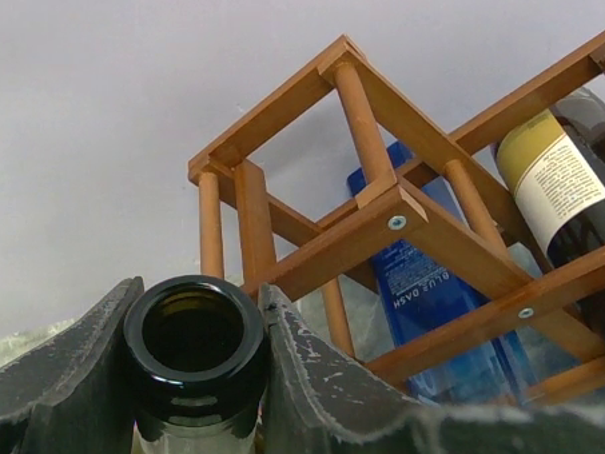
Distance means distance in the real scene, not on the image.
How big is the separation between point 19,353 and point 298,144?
0.903 feet

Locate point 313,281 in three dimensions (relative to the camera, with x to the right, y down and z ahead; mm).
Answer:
(4, 24, 259)

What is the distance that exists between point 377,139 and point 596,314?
159 millimetres

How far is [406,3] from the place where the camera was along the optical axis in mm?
396

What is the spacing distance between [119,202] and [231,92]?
0.11 meters

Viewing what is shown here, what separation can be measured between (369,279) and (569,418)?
1.336 ft

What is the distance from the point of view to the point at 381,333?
432 mm

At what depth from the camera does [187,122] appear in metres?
0.39

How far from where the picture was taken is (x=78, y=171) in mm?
379

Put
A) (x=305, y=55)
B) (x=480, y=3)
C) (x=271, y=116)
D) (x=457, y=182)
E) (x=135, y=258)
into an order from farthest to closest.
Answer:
(x=135, y=258), (x=480, y=3), (x=305, y=55), (x=457, y=182), (x=271, y=116)

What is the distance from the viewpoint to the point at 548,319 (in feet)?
1.06

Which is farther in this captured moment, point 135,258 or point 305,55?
point 135,258

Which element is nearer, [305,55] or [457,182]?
[457,182]

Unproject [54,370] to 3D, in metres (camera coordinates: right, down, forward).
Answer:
(-0.038, 0.022, 0.083)

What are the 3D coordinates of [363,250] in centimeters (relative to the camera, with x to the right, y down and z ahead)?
(2.5, 1.0, 24.8)

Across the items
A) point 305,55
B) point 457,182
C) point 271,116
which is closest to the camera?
point 271,116

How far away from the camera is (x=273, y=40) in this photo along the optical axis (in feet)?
1.23

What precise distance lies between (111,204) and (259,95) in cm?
13.3

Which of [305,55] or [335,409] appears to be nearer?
[335,409]

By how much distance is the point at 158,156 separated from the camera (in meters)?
0.40

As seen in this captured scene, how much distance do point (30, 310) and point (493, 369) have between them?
341mm

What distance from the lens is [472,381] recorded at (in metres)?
0.35

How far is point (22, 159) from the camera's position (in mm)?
357
